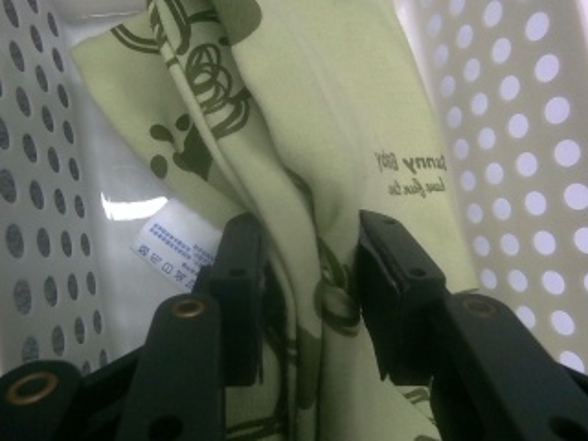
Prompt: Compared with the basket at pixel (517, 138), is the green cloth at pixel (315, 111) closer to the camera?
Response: Yes

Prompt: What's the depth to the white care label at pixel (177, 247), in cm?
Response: Roughly 13.5 cm from the viewpoint.

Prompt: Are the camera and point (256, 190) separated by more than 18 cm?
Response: No

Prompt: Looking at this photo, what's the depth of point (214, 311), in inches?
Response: Approximately 2.8 in.

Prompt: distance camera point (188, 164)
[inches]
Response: 4.5 in from the camera.

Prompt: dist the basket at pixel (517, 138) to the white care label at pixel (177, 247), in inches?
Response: Close to 5.0 in.

